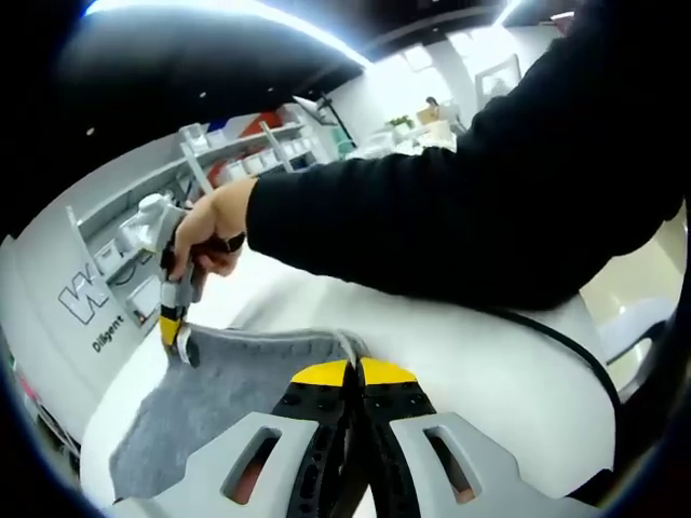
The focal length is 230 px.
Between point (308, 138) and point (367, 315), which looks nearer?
point (367, 315)

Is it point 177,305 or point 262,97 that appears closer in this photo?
point 177,305

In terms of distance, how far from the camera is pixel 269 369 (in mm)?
167

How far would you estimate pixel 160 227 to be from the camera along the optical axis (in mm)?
209

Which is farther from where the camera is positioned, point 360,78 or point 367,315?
point 360,78

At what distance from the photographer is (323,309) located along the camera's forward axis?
0.235 m

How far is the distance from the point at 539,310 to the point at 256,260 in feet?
1.933

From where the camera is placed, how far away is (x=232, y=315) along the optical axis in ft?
1.111

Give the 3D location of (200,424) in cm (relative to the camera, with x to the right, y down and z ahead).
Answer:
(-13.7, 15.4, 13.1)

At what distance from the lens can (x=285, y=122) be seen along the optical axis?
3972 millimetres

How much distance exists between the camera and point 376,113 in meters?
4.540

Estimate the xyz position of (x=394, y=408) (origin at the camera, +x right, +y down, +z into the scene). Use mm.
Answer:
(16, 53, 66)

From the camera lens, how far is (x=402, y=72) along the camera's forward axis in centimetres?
381.6

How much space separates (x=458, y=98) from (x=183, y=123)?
5249mm

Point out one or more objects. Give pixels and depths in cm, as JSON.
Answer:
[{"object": "grey towel", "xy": [221, 395], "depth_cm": 15.8}, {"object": "black sleeve", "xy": [454, 205], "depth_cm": 12.3}, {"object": "white table", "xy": [507, 378], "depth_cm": 8.7}]

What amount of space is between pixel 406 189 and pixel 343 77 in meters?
5.813

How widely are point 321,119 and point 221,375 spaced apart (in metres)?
2.039

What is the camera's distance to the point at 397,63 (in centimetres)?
369.7
